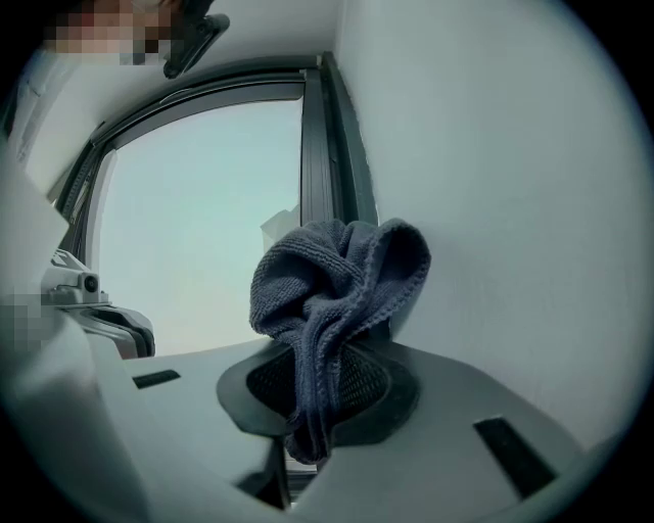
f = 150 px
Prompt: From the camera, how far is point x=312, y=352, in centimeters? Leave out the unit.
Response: 7.8

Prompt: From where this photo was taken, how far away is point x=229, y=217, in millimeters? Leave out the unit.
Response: 282

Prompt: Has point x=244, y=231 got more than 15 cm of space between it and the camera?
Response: Yes.

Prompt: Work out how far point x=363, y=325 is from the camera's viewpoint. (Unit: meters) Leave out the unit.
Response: 0.081

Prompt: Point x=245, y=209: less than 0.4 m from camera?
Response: Yes.

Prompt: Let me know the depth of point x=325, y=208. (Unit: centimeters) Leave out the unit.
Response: 15.7

